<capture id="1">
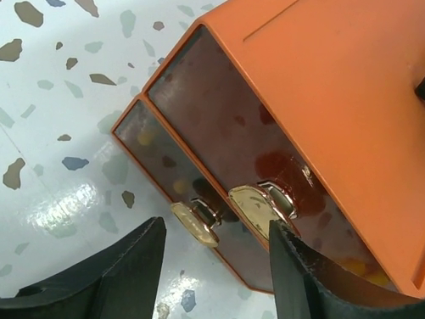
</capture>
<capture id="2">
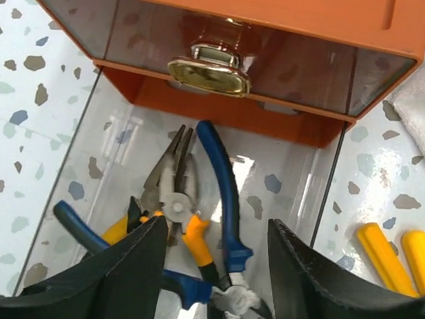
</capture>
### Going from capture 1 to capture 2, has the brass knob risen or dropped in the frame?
risen

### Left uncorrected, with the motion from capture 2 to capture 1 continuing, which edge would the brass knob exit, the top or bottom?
bottom

